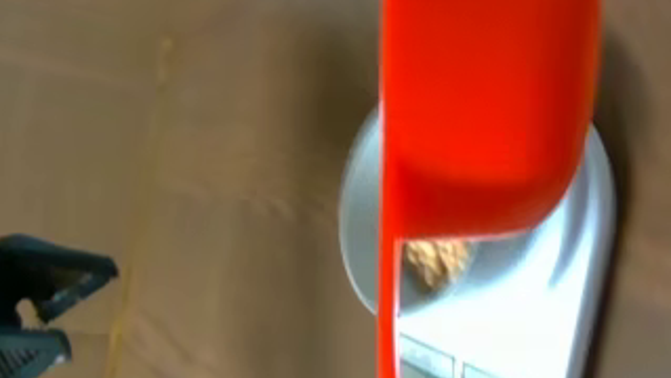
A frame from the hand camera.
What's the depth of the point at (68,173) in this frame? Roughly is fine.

Approximately 105 cm.

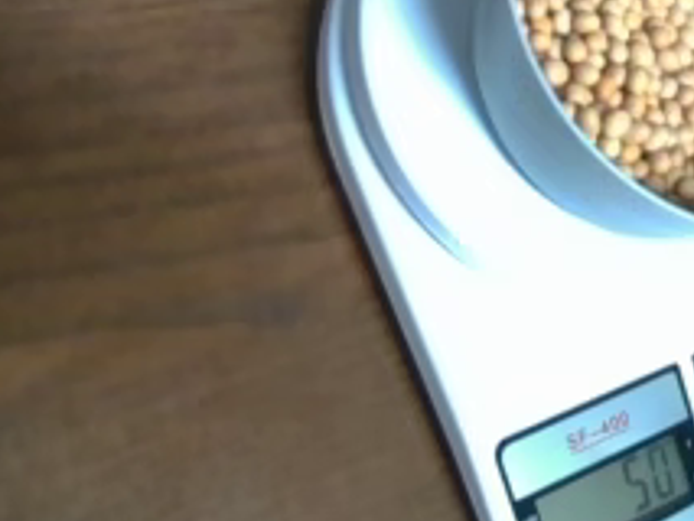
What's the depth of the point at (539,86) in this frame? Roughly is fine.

Approximately 25 cm.

